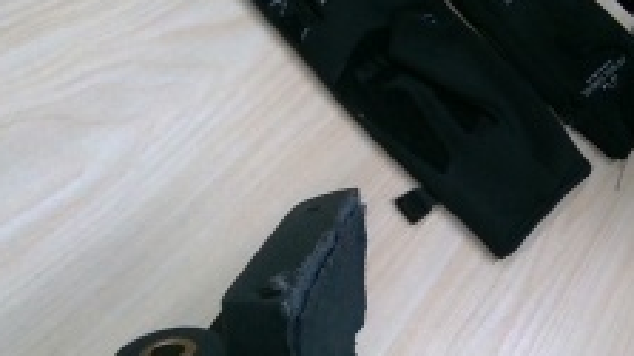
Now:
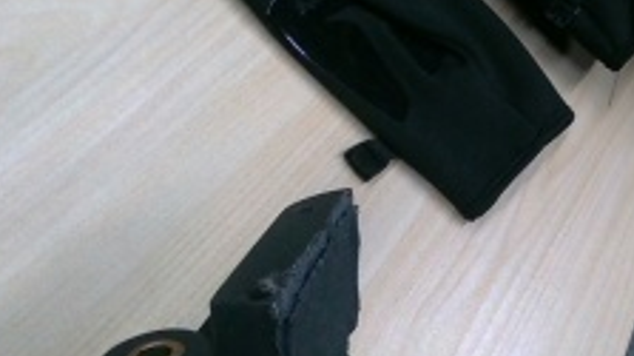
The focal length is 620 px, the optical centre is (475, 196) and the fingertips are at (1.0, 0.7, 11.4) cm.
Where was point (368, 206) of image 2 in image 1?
[414, 243]
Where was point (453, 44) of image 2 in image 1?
[487, 106]
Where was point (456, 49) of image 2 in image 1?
[489, 111]
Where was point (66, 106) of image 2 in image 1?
[179, 161]
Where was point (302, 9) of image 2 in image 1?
[362, 78]
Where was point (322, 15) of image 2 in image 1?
[379, 83]
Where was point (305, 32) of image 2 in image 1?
[364, 98]
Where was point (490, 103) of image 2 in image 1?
[518, 158]
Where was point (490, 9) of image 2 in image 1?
[519, 77]
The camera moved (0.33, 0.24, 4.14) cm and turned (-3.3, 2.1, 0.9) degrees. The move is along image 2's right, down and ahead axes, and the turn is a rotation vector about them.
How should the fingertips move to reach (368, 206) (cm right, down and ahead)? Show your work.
In image 1: (414, 243)
Lens distortion: small
Without the rotation = (414, 243) rotated by (3.3, -2.1, -0.9) degrees = (392, 208)
Disparity in x = 392 - 368 = 24 px
Pixels from centre = 392 - 475 = -83 px
Depth = (focal length · move right - pixels from centre · move ahead) / disparity = (620 · 0.33 - (-83) · 4.14) / 24 = (204.6 - (-343.62)) / 24 = 548.22 / 24 = 22.8 cm
Right of the camera = (x - centre x) · depth / focal length = (368 - 475) · 22.8 / 620 = -3.9 cm
Down from the camera = (y - centre y) · depth / focal length = (206 - 196) · 22.8 / 620 = 0.4 cm
From the fingertips = (right, down, depth) - fingertips = (-3.9, 0.4, 22.8) - (1.0, 0.7, 11.4) = (-4.9, -0.3, 11.4) cm
Between the fingers? no
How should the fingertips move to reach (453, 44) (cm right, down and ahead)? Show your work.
In image 1: (487, 106)
Lens distortion: small
Without the rotation = (487, 106) rotated by (3.3, -2.1, -0.9) degrees = (463, 69)
Disparity in y = 69 - 44 = 25 px
Pixels from centre = 69 - 196 = -127 px
Depth = (focal length · move down - pixels from centre · move ahead) / disparity = (620 · 0.24 - (-127) · 4.14) / 25 = (148.8 - (-525.78)) / 25 = 674.58 / 25 = 27.0 cm
Right of the camera = (x - centre x) · depth / focal length = (453 - 475) · 27.0 / 620 = -1.0 cm
Down from the camera = (y - centre y) · depth / focal length = (44 - 196) · 27.0 / 620 = -6.6 cm
From the fingertips = (right, down, depth) - fingertips = (-1.0, -6.6, 27.0) - (1.0, 0.7, 11.4) = (-2.0, -7.3, 15.6) cm
Between the fingers? no
